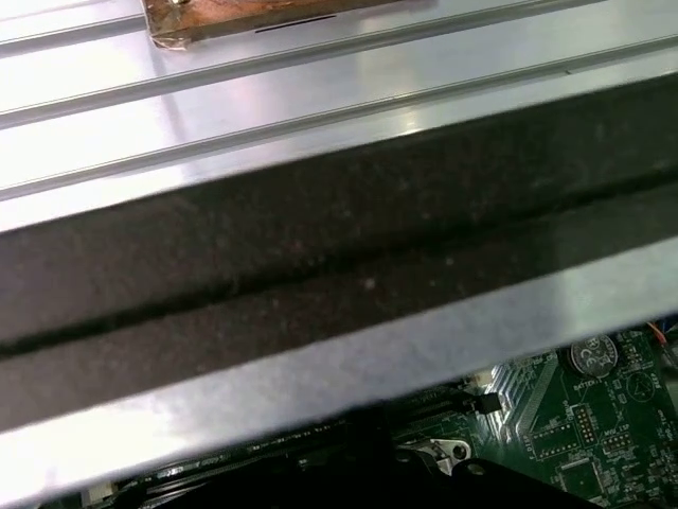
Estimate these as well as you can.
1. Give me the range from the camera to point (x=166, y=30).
Looks like 212 millimetres.
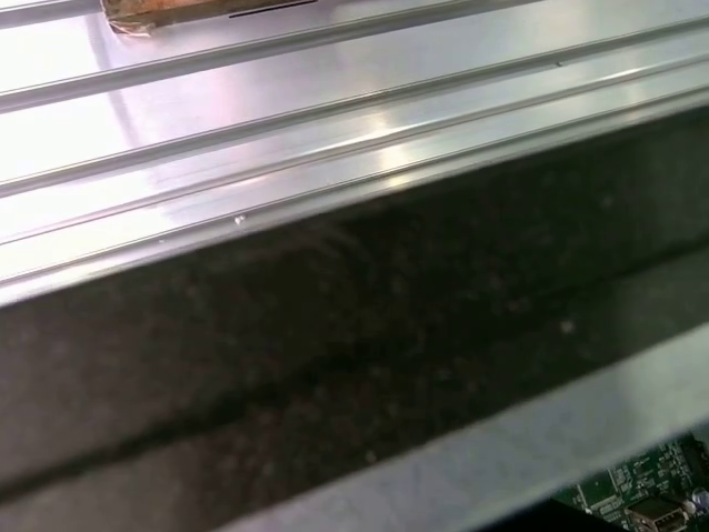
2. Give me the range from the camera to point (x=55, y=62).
Looks like 193 millimetres.
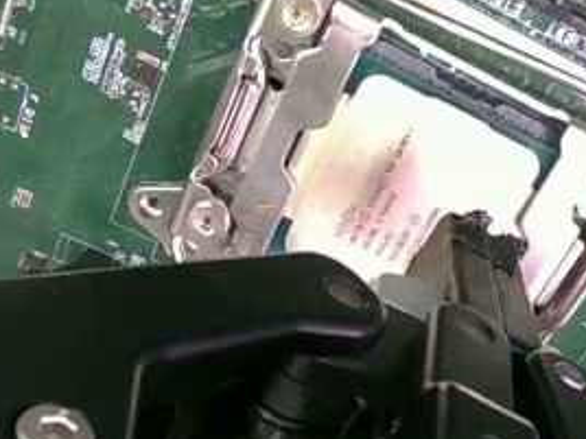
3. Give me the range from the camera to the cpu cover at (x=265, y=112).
Looks like 170 millimetres.
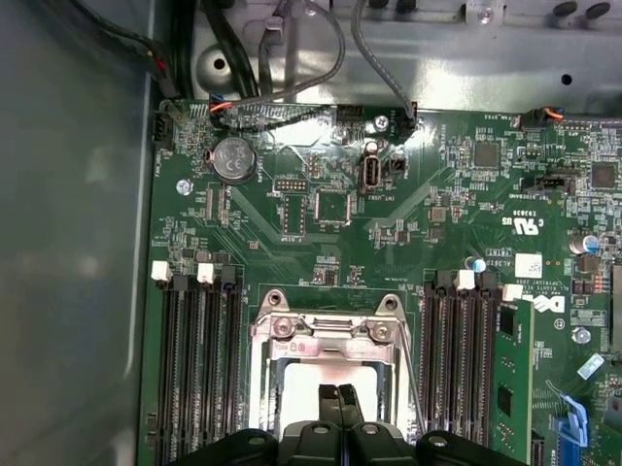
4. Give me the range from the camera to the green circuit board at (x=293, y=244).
Looks like 185 millimetres.
